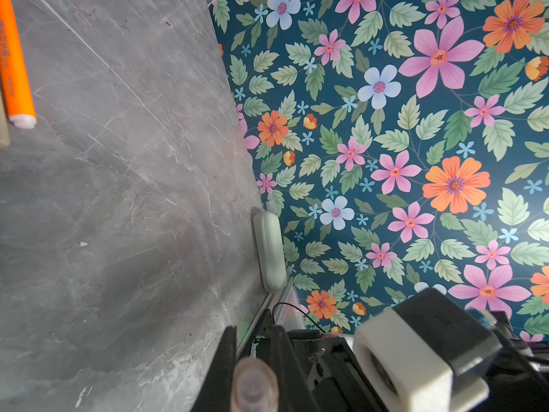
Between point x=504, y=148 and point x=91, y=362, which is nearer the lens? point x=91, y=362
From the viewpoint of this shot, is point x=79, y=392 under 30 centimeters away? Return a boolean. true
Can you tell how far point x=293, y=17 is from the camera? 58.0 centimeters
From where this photo was taken, how far away is point x=405, y=61? 53.6 centimeters
Is point x=168, y=44 further away from the camera than point x=298, y=117? Return a boolean. false
